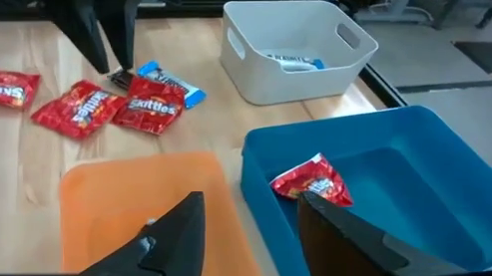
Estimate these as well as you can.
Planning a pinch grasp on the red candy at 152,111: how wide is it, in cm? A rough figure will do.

7

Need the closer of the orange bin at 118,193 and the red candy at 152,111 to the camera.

orange bin

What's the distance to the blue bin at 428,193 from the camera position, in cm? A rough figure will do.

39

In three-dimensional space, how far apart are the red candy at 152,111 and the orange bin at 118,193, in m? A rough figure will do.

0.13

